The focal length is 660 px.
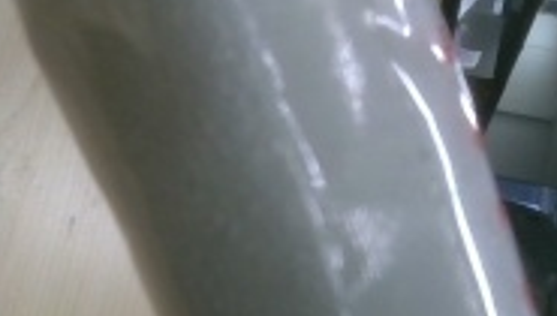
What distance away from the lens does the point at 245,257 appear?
2.23 inches

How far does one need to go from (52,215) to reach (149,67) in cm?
30.2

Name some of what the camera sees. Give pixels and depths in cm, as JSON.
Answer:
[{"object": "bag", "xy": [311, 191], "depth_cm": 5.6}]

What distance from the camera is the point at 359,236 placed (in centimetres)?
5.7

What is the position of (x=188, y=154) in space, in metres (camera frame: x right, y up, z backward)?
(-0.008, 0.000, -0.057)

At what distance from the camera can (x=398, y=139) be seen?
0.192 ft

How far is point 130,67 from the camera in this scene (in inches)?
2.26

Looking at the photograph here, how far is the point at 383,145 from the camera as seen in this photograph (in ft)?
0.19

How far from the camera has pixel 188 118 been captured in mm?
57

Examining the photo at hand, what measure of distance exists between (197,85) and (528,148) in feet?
12.39

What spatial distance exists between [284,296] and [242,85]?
0.02 metres

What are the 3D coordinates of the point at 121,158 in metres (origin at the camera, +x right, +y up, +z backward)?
(-0.014, 0.000, -0.060)

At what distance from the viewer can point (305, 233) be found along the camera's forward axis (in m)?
0.06

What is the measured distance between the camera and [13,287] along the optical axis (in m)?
0.32
